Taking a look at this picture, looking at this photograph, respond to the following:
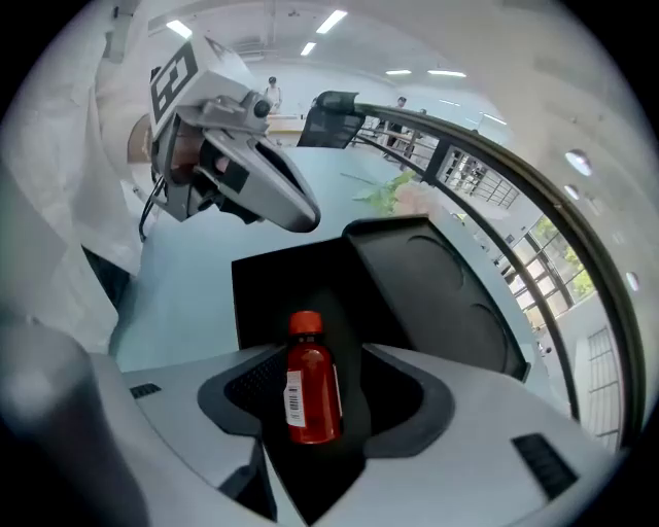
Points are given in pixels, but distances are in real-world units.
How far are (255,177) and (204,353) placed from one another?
0.178m

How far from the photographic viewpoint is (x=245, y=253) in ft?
0.705

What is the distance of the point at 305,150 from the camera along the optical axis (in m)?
0.556

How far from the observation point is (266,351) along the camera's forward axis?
0.088 meters

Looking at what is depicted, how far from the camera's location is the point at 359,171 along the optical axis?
1.545 ft

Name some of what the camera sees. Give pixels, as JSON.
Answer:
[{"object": "small bottle", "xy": [309, 403]}]

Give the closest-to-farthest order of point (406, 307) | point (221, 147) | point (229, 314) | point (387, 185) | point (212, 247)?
point (221, 147) < point (406, 307) < point (229, 314) < point (212, 247) < point (387, 185)

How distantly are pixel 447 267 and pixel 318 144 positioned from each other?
3.939 feet

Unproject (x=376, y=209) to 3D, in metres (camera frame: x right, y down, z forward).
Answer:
(0.111, -0.127, 0.331)

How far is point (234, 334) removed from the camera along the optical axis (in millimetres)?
147

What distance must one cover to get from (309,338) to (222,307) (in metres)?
0.122

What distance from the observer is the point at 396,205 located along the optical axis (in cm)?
28.5

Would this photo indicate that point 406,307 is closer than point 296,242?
Yes

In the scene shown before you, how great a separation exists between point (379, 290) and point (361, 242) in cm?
5.5

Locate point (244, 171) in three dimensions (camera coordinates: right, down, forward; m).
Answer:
(-0.049, -0.056, 0.078)

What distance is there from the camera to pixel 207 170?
2.99 inches

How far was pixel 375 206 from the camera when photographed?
33.8 centimetres

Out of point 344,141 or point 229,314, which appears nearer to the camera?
point 229,314
